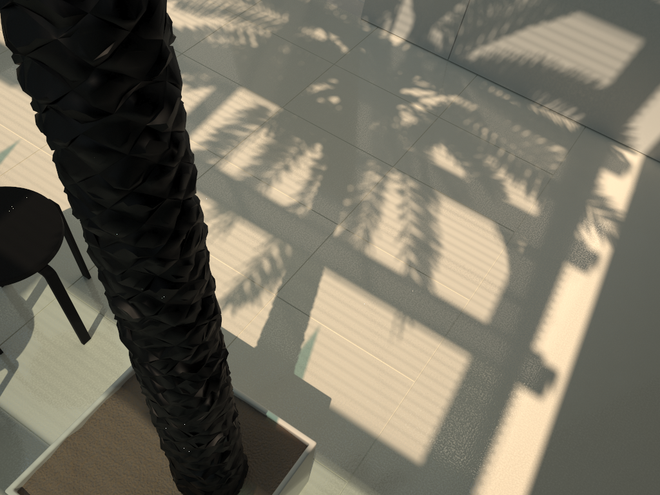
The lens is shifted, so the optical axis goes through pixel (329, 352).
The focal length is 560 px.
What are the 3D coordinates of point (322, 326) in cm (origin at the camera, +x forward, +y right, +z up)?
(383, -5, 17)

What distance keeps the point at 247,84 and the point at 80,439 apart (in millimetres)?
3696

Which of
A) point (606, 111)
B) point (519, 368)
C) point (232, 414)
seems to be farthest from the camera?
point (606, 111)

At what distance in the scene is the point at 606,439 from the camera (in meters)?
3.62

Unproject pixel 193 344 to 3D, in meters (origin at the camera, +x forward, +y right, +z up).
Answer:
(1.41, -0.34, 0.02)

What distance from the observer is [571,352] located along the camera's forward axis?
12.9 ft

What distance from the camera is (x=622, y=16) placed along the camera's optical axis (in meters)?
4.58

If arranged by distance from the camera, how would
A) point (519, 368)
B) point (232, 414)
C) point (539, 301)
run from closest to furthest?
point (232, 414)
point (519, 368)
point (539, 301)

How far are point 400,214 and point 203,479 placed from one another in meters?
2.94

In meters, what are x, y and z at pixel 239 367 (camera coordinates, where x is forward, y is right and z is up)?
(3.62, -0.58, -0.10)

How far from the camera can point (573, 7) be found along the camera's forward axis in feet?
15.5

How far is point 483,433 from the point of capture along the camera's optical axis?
356cm

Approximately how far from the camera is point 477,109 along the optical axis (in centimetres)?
516

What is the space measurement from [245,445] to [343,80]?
387 centimetres

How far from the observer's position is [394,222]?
4373 mm

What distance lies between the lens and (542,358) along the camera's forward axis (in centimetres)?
388

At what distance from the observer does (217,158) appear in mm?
4519

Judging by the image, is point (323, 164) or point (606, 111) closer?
point (323, 164)

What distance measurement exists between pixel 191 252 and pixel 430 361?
2789 millimetres

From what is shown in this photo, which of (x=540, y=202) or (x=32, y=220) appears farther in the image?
(x=540, y=202)

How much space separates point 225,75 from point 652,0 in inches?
139

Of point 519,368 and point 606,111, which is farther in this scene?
point 606,111

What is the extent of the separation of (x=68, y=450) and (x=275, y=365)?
1397mm
